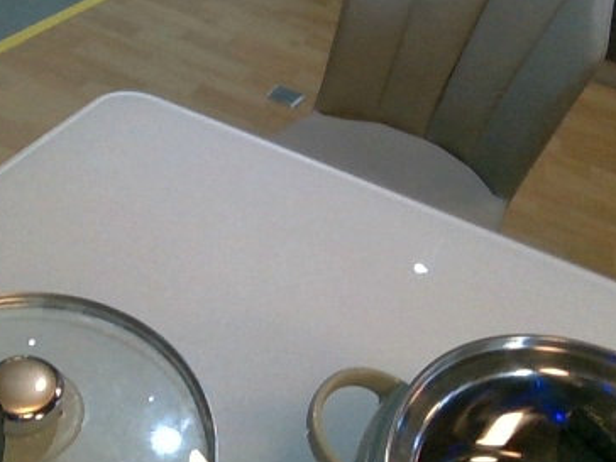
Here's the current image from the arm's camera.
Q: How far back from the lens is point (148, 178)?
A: roughly 0.651m
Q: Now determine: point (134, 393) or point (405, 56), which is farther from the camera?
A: point (405, 56)
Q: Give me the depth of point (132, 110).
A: roughly 0.737m
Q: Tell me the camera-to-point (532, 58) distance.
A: roughly 1.329m
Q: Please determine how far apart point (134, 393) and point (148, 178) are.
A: roughly 0.267m
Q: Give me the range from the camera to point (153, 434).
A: roughly 0.422m
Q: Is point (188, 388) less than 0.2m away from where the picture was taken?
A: no
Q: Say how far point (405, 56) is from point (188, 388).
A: roughly 1.124m
